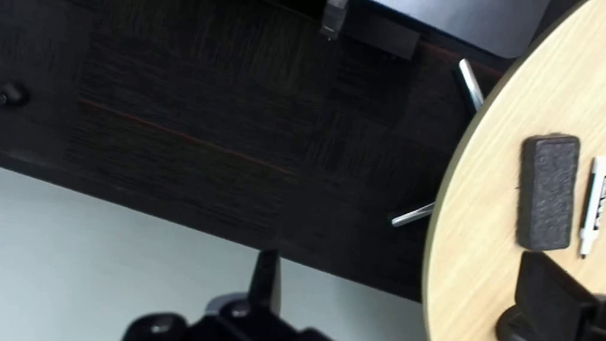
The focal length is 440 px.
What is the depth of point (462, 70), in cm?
113.3
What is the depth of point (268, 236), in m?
1.271
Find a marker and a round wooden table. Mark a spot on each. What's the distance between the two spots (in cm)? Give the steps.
Marker: at (597, 203), depth ≈ 48.5 cm
Round wooden table: at (467, 270), depth ≈ 52.1 cm
Offset across the image ≈ 15.2 cm
Depth offset = 52.1 - 48.5 = 3.6 cm
Total distance = sqrt(offset across the image^2 + depth offset^2) = sqrt(15.2^2 + 3.6^2) = 15.6 cm
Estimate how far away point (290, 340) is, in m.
0.096
